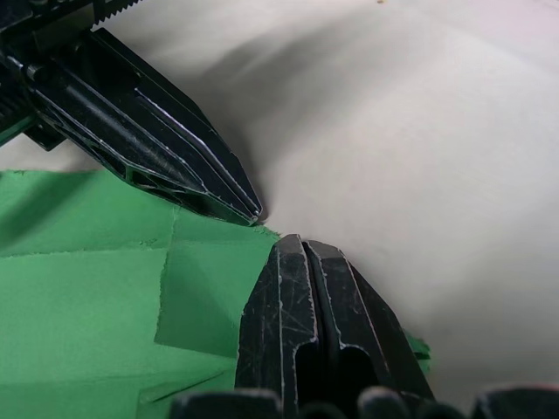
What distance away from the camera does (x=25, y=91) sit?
0.317ft

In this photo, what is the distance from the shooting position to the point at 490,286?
0.093 m

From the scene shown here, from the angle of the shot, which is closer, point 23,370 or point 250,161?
point 23,370

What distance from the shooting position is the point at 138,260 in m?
0.106

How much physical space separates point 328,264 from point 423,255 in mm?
40

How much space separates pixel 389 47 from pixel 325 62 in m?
0.031

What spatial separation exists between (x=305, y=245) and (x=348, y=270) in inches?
0.63

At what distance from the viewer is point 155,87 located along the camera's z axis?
0.349 ft

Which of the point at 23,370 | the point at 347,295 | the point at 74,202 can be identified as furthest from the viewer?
the point at 74,202

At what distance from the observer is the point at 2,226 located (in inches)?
4.58

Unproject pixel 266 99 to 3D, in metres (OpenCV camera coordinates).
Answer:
(-0.005, -0.045, 0.142)

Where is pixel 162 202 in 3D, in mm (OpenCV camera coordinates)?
(-40, -2, 118)

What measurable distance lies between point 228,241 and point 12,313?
0.214ft

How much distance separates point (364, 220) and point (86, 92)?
91 mm

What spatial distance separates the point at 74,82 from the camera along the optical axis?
0.097m

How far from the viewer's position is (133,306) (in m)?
0.097

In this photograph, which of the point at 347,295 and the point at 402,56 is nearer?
the point at 347,295

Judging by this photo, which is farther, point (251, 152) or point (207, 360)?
point (251, 152)

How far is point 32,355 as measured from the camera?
9.2cm

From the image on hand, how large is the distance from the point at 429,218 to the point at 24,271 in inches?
5.01

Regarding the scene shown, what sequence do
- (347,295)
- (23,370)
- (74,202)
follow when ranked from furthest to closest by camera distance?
(74,202) → (23,370) → (347,295)

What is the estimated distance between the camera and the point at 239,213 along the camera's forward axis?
0.340 feet

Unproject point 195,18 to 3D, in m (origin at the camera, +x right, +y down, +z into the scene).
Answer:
(-0.044, -0.099, 0.177)
